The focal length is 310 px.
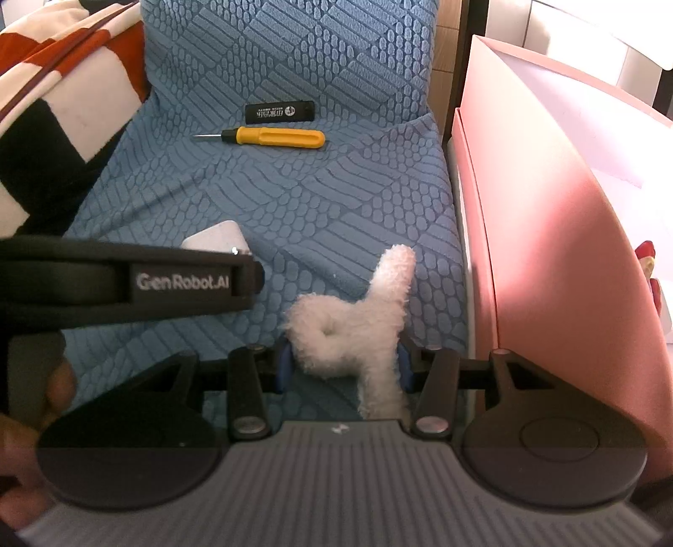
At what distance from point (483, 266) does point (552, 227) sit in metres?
0.082

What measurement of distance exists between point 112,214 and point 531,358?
1.150 feet

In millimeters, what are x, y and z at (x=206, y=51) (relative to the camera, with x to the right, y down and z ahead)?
(-165, -251, 286)

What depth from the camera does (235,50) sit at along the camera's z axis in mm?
288

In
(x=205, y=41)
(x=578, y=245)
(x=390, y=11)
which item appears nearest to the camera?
(x=578, y=245)

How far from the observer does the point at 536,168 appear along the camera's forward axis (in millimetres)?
117

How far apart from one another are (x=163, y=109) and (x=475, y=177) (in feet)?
1.213

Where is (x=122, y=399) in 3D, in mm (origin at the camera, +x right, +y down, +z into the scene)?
(-53, 34, 55)

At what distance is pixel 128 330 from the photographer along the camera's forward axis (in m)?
0.173

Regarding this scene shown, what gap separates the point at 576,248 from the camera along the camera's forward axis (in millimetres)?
83

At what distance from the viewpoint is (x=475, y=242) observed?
20.4 centimetres

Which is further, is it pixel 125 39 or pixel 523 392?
pixel 125 39

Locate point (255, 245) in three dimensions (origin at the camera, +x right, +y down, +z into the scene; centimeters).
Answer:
(-6.3, -0.9, 21.6)

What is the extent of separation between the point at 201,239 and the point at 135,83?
12.00 inches

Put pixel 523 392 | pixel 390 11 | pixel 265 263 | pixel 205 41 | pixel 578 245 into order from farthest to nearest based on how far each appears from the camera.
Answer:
pixel 205 41, pixel 390 11, pixel 265 263, pixel 578 245, pixel 523 392

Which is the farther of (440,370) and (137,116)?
(137,116)

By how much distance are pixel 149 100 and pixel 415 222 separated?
36.4 cm

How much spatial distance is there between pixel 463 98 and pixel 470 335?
0.245m

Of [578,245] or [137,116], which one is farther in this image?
[137,116]

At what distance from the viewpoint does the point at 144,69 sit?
0.297 metres

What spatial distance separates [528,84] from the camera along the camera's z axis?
242mm

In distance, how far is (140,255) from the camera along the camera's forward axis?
0.214ft

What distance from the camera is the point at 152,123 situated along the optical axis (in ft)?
1.033
